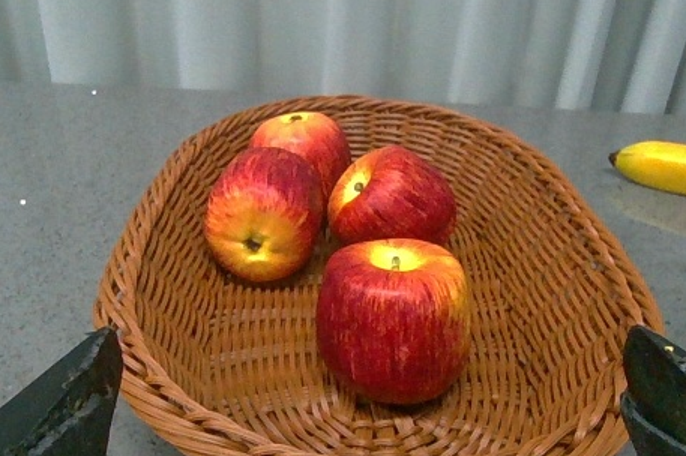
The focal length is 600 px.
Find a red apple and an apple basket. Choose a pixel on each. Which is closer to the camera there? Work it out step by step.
Red apple: at (391, 194), depth ≈ 31.3 cm
Apple basket: at (227, 378), depth ≈ 27.4 cm
Comparison: 27.4 < 31.3
Answer: apple basket
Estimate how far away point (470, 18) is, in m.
0.62
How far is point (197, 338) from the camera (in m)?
0.29
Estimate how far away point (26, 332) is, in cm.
31.6
